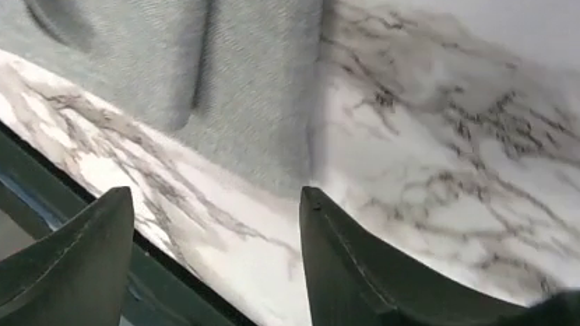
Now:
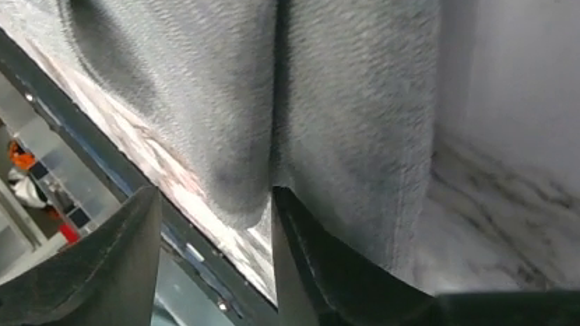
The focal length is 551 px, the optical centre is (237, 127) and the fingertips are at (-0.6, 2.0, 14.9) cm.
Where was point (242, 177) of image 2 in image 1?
[181, 73]
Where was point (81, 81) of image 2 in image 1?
out of view
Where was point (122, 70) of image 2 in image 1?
[65, 16]
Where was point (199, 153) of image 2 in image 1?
[138, 69]
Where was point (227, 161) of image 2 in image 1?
[169, 58]
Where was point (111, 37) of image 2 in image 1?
out of view
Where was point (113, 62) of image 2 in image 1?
[58, 9]
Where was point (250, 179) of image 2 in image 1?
[187, 75]
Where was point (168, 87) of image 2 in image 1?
[109, 23]
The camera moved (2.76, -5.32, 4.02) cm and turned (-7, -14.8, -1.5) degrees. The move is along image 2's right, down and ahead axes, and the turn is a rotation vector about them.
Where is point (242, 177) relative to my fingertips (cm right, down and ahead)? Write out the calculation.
Match in image 1: (181, 73)
Lens distortion: small
Without the rotation = (181, 73) rotated by (7, 14.8, 1.5) degrees = (327, 3)
Disparity in y = 3 - 177 = -174 px
Pixels from centre = 3 - 127 = -124 px
Depth = (focal length * move down - pixels from centre * move ahead) / disparity = (551 * (-5.32) - (-124) * 4.02) / (-174) = (-2931.32 - (-498.48)) / (-174) = -2432.84 / (-174) = 14.0 cm
Right of the camera = (x - centre x) * depth / focal length = (242 - 237) * 14.0 / 551 = 0.1 cm
Down from the camera = (y - centre y) * depth / focal length = (177 - 127) * 14.0 / 551 = 1.3 cm
Offset = (right, down, depth) - fingertips = (0.1, 1.3, 14.0) - (-0.6, 2.0, 14.9) = (0.7, -0.7, -0.9) cm
Between the fingers? maybe
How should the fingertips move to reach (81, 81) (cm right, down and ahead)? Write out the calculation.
Match in image 1: out of view, so can't triangulate
Estimated depth ≈ 29.6 cm
Right of the camera = (x - centre x) * depth / focal length = (81 - 237) * 29.6 / 551 = -8.4 cm
Down from the camera = (y - centre y) * depth / focal length = (81 - 127) * 29.6 / 551 = -2.5 cm
Offset = (right, down, depth) - fingertips = (-8.4, -2.5, 29.6) - (-0.6, 2.0, 14.9) = (-7.8, -4.5, 14.7) cm
Between the fingers? no
